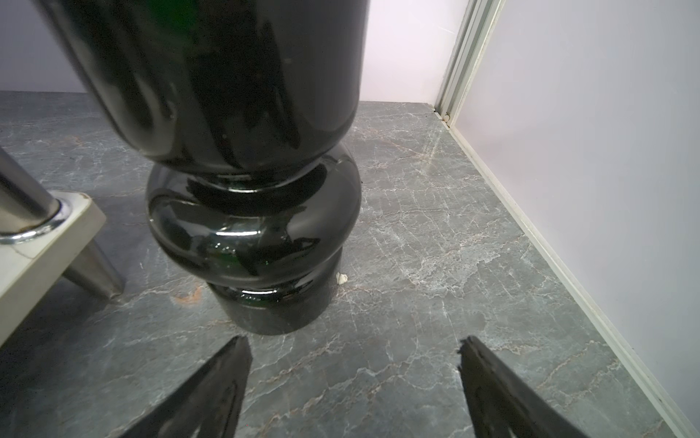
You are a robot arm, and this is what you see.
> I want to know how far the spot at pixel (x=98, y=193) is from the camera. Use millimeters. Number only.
229
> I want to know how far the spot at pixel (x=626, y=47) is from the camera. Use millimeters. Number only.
216
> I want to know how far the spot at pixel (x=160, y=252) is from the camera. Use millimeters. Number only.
197
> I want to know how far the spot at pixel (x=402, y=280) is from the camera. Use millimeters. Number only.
204
